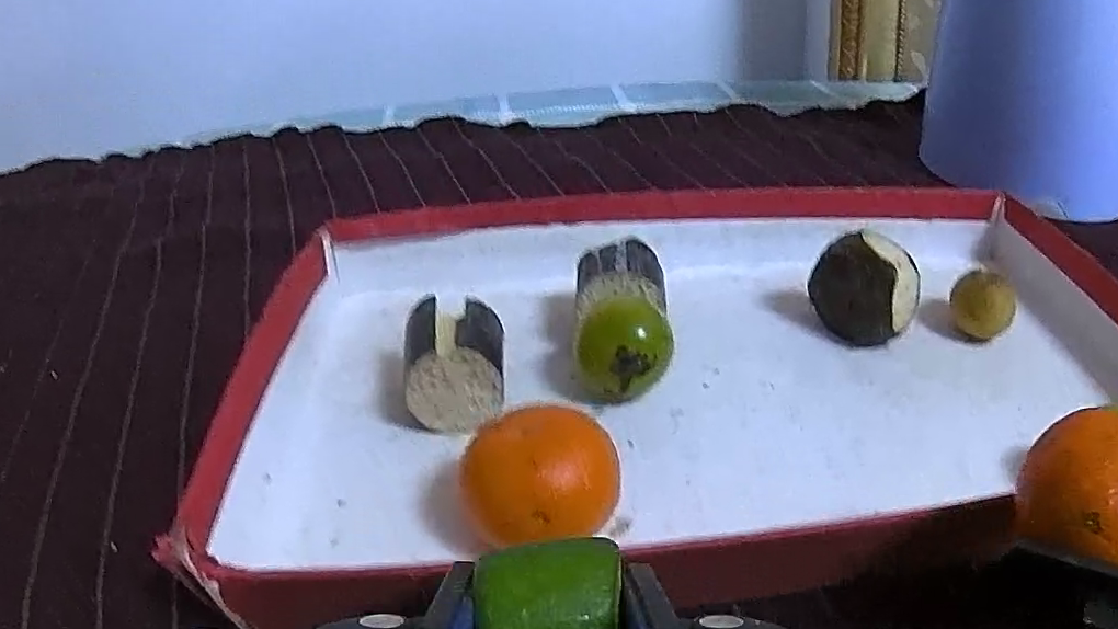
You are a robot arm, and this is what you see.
nearer the camera? the blue kettle or the small yellow-brown round fruit at (981, 302)
Tell me briefly. -> The small yellow-brown round fruit is nearer the lens.
Give me the width of the green round fruit at (622, 336), please. Tell me briefly. -> Best guess: 3.3 cm.
Camera-to-green round fruit at (622, 336) range? Tell me briefly. -> 25.9 cm.
